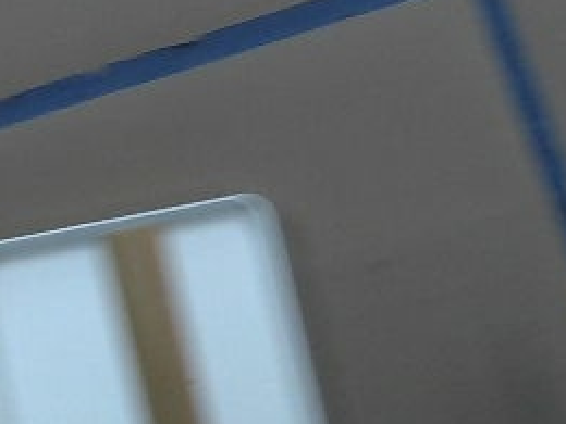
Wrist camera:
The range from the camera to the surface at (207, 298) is 13 inches.
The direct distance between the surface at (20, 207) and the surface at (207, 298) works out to 3 inches.
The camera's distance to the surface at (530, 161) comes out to 13 inches.
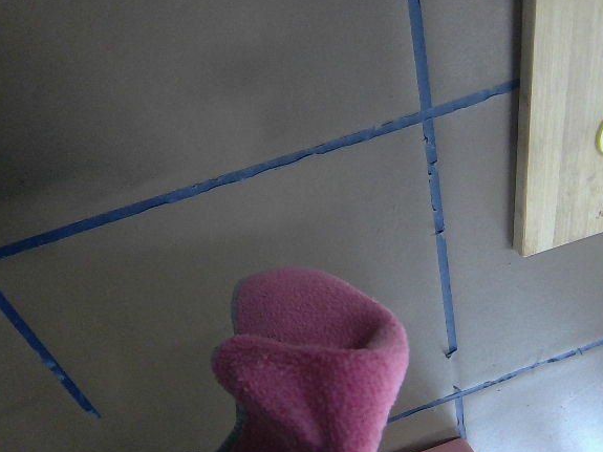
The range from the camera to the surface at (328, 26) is 14 inches.
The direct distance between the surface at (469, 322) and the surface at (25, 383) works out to 18 inches.
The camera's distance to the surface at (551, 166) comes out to 18 inches.
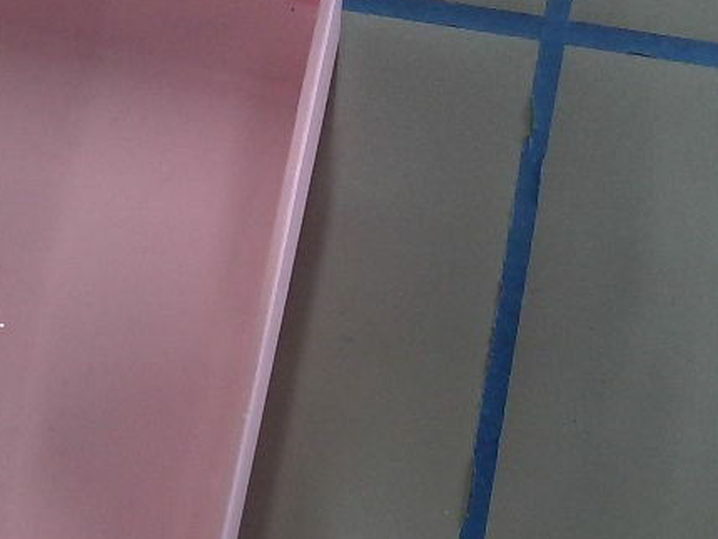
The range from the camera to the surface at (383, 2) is 13 inches.
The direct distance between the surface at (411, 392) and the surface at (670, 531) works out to 5 inches.
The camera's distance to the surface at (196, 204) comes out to 13 inches.
